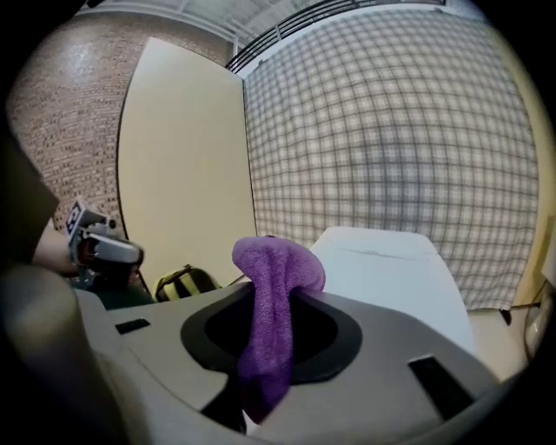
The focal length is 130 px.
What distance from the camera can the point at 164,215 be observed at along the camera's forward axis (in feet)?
1.941

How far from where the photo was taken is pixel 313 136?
2.090 feet

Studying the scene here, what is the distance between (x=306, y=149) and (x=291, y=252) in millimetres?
735

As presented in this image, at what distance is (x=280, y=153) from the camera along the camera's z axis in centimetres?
81.2

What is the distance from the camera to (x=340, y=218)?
64.1 cm

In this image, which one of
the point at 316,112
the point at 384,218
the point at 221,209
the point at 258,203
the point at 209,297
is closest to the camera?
the point at 209,297

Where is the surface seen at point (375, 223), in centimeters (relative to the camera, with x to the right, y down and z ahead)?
(47.0, 1.7, 53.4)

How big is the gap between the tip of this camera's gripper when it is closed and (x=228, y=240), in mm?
908

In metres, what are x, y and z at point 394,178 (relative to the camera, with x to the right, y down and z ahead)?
(0.518, -0.183, 0.442)

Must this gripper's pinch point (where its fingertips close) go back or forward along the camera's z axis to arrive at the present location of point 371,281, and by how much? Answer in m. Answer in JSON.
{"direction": "forward", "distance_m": 0.126}

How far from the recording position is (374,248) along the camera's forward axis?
0.343m

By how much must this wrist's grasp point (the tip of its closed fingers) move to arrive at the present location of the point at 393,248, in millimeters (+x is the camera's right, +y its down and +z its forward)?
(366, 32, 210)

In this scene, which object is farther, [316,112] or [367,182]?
[316,112]

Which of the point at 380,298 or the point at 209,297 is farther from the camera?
the point at 380,298

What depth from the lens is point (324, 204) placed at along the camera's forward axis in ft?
2.240

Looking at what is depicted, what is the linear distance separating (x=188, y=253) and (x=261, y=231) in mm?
587

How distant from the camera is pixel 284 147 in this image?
0.777 m

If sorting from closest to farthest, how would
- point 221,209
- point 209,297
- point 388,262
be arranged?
point 209,297 → point 388,262 → point 221,209

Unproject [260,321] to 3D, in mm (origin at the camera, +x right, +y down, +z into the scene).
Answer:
(-13, 76, 84)

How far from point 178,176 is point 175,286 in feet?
1.973

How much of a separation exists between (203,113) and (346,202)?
3.577 feet

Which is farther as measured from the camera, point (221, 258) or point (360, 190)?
point (221, 258)

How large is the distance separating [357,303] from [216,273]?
0.990m

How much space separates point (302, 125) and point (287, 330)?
87.1cm

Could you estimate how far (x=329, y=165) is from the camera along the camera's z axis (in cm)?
62.3

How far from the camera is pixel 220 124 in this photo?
2.646ft

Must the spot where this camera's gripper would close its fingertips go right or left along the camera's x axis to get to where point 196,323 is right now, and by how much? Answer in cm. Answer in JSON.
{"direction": "left", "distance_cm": 3.1}
